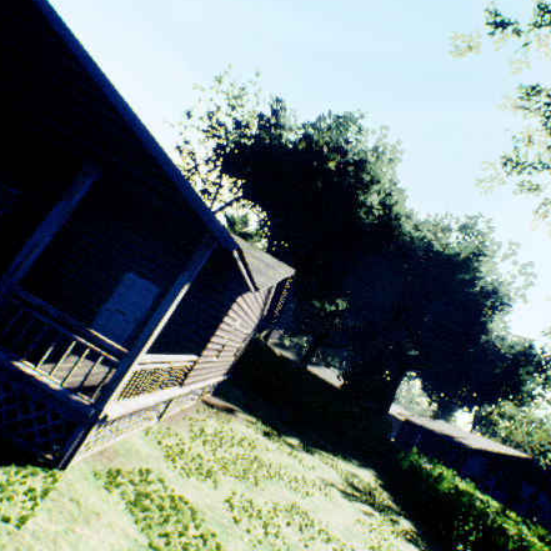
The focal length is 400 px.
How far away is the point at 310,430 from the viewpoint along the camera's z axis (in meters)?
26.2

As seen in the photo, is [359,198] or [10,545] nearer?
[10,545]

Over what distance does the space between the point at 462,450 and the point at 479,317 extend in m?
12.7

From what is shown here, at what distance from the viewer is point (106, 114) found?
790 cm

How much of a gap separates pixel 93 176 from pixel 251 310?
31.1 feet

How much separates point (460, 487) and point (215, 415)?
11.4 meters

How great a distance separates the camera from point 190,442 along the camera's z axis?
11.3 meters

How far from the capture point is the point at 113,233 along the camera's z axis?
12.7 m

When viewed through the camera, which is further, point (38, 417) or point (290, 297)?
point (290, 297)

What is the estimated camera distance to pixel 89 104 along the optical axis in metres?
7.94

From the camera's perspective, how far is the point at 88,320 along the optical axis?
1219cm

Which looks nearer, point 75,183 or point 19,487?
point 19,487

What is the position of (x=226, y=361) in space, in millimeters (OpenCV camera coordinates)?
(-2047, 3830, 17816)

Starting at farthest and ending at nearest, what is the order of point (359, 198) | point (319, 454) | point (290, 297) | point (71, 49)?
point (290, 297) > point (359, 198) > point (319, 454) > point (71, 49)

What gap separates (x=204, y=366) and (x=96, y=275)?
13.9ft

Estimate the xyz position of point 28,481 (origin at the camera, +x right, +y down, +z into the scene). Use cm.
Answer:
(-347, 295, 604)

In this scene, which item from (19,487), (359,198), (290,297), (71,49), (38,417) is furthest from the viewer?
(290,297)

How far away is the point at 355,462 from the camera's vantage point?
76.6 ft

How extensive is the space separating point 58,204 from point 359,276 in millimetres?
34031

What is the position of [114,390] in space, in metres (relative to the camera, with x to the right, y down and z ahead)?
(-2.61, 1.91, 6.89)

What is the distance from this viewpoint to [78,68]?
8097 millimetres

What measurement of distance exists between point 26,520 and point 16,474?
99 cm

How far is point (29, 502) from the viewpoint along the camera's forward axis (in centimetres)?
561
